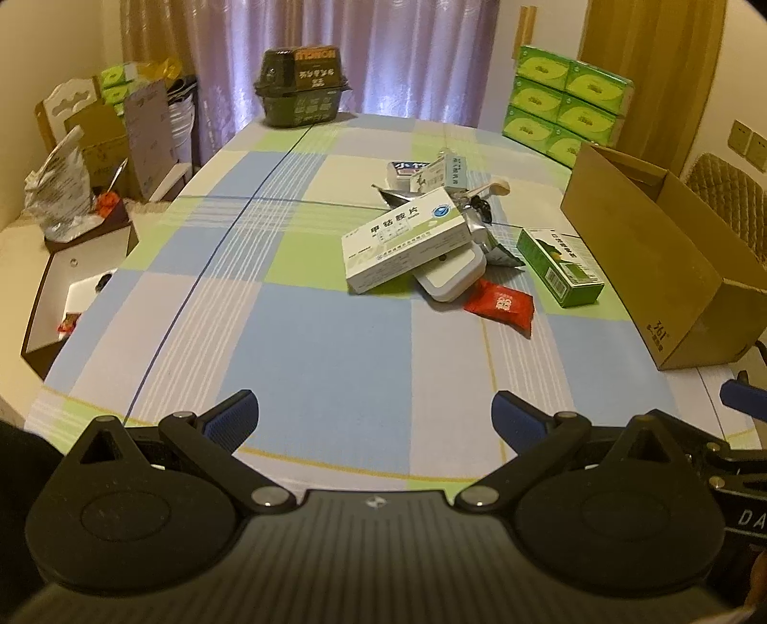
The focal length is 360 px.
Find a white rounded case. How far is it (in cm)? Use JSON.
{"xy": [450, 272], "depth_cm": 32.9}
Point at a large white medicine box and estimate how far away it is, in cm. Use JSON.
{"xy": [406, 238], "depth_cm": 32.7}
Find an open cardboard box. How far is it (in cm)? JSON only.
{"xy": [670, 249], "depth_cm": 28.4}
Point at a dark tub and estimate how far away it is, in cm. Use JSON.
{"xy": [302, 89], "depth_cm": 60.9}
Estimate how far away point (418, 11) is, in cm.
115.6
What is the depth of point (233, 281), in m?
0.348
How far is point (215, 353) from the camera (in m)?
0.284
